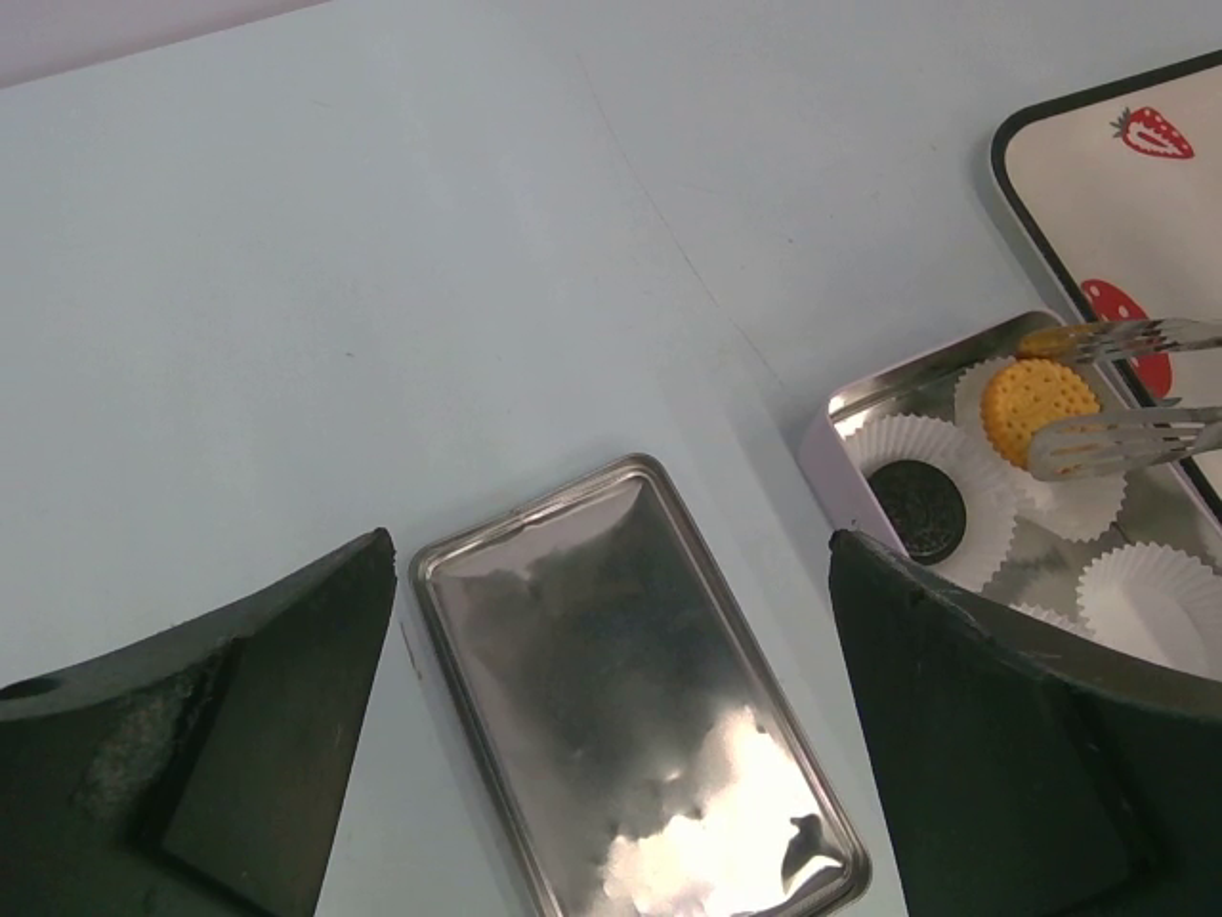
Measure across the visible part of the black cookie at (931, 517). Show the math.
Actual size ≈ 4.4 cm
Opposite edges: (899, 461), (951, 553)
Apparent size = √((951 - 899)² + (553 - 461)²) = 106 px
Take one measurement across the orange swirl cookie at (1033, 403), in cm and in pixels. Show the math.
Actual size ≈ 4.3 cm
Opposite edges: (987, 439), (1074, 372)
Apparent size = √((1074 - 987)² + (439 - 372)²) = 110 px
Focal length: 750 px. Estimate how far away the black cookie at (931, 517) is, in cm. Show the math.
Depth = focal length · actual size / apparent size = 750 · 4.4 / 106 = 31.1 cm
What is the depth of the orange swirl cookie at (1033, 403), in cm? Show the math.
Depth = focal length · actual size / apparent size = 750 · 4.3 / 110 = 29.3 cm
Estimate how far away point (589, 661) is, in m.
0.305
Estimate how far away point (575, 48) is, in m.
0.427
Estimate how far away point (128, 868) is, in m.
0.070
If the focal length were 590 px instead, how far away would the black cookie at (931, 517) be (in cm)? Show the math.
Depth = focal length · actual size / apparent size = 590 · 4.4 / 106 = 24.5 cm
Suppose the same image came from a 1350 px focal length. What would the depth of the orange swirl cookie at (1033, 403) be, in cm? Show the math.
Depth = focal length · actual size / apparent size = 1350 · 4.3 / 110 = 52.8 cm
